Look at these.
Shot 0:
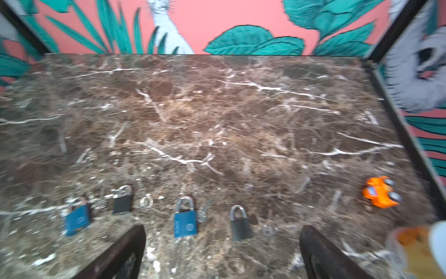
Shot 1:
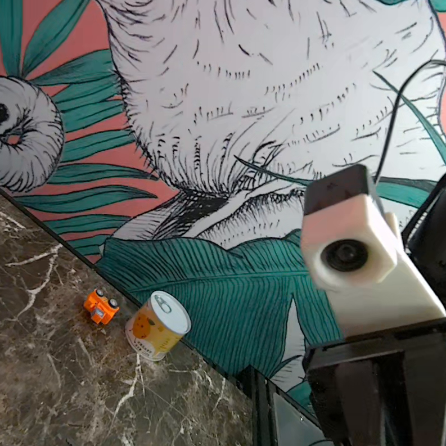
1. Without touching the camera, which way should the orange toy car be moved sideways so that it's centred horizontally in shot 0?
left
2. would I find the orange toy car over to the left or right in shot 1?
left
